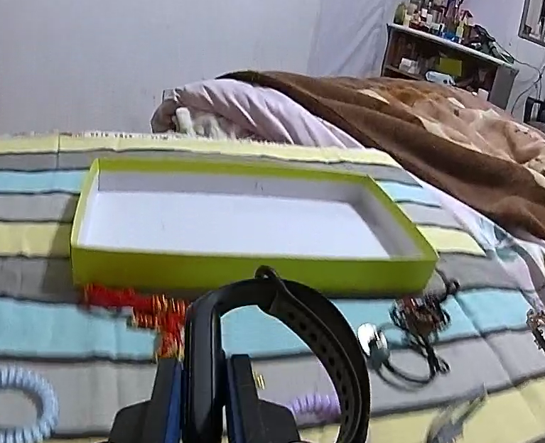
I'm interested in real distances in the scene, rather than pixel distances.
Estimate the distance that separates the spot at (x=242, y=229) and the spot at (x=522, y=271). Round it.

That's roughly 41 cm.

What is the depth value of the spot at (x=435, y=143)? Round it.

Roughly 80 cm.

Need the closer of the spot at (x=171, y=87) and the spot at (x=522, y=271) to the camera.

Going with the spot at (x=522, y=271).

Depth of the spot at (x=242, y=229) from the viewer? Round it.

I'd estimate 38 cm.

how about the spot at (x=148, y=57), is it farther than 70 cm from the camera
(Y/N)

Y

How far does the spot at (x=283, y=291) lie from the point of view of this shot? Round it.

It's 14 cm away.

